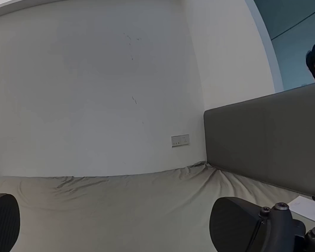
How much more distant than the point at [217, 123] is the point at [187, 108]? Answer in metres. Leave out the unit.
0.22
Which object, the point at [21, 214] or the point at [38, 27], has more distance to the camera?
point at [38, 27]
Report the depth value at the point at [51, 242]. Answer in metres. Leave out the unit.
0.44
Distance of the point at [27, 141] from the lens? Answer in metres. Leave out the unit.
1.20
I want to know how far the point at [217, 123] is from the point at [27, 141]. Answer in metres. Leave out the unit.
1.67
